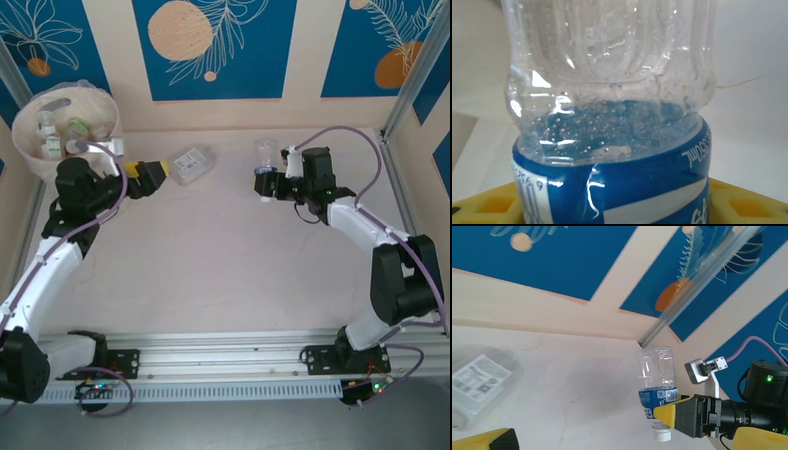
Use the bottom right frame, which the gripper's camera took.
Query: Robot, is the white label located at column 479, row 383 under 16 cm from your finger tips? Format: JSON
Result: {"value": false}
